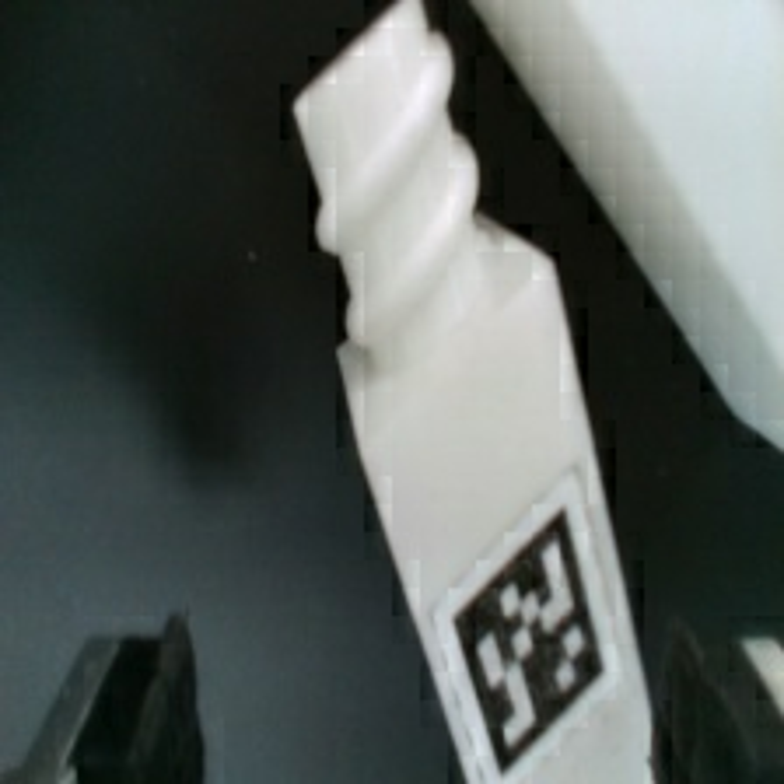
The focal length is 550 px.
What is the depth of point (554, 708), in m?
0.093
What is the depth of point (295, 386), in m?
0.102
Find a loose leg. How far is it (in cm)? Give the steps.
Position in the image: (449, 386)
Endpoints: (356, 429), (578, 380)
Apparent size = √((578 − 356)² + (429 − 380)²) = 227 px
Physical size ≈ 3.4 cm
Depth = focal length × physical size ÷ apparent size = 550 × 3.4 ÷ 227 = 8.2 cm
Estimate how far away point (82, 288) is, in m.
0.092
